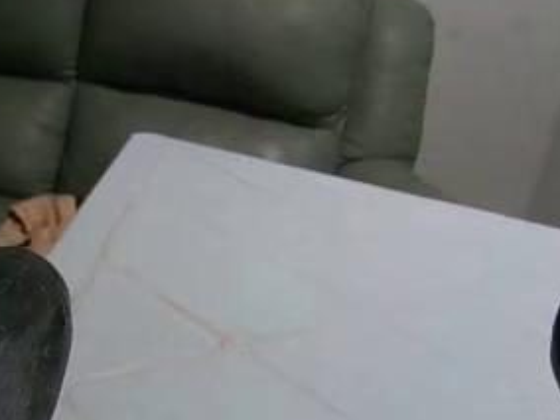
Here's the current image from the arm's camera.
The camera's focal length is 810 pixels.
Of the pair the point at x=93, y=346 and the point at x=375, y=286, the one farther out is the point at x=375, y=286.
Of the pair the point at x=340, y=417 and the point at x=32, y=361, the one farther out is the point at x=340, y=417.
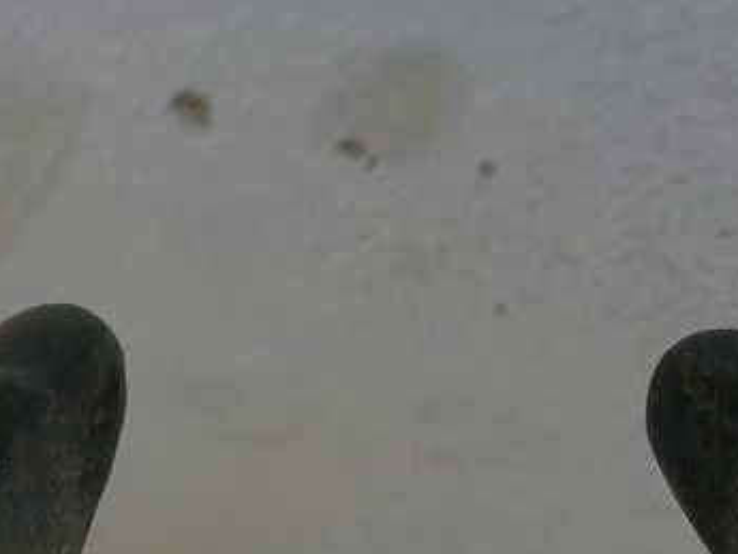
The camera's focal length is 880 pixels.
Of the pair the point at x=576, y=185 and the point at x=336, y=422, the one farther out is the point at x=336, y=422.
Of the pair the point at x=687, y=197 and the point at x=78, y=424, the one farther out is the point at x=687, y=197.
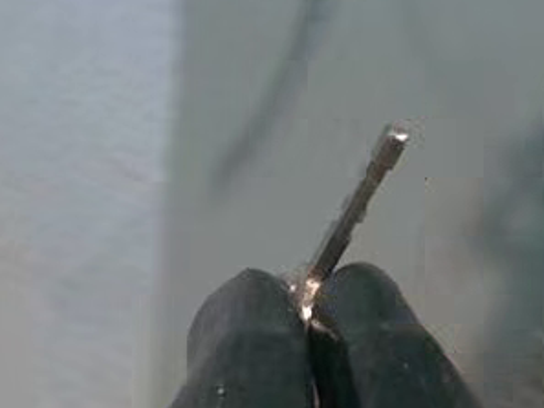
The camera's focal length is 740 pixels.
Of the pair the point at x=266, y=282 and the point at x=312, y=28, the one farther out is the point at x=312, y=28.
